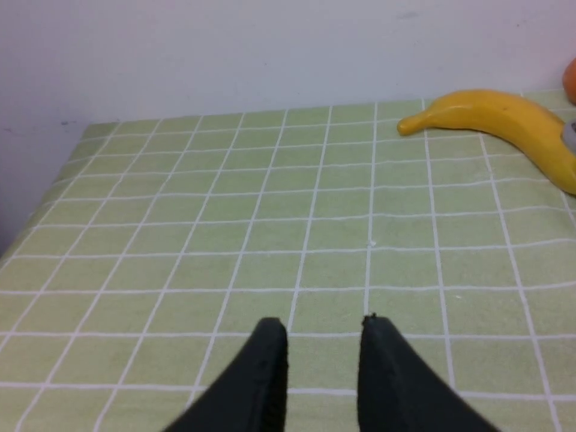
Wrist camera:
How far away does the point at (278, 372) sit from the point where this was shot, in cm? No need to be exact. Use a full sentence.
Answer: From the lens, the point at (278, 372) is about 9 centimeters away.
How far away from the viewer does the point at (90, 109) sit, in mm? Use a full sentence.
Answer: The camera is separated from the point at (90, 109) by 636 millimeters.
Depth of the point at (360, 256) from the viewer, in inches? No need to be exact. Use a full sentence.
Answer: From the viewpoint of this photo, the point at (360, 256) is 15 inches away.
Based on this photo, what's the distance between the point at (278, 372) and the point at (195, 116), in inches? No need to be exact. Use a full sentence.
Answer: The segment joining the point at (278, 372) and the point at (195, 116) has a length of 22 inches.
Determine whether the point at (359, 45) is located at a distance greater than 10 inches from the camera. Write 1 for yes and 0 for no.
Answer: 1
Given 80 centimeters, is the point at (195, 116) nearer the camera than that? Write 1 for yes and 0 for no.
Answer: 1
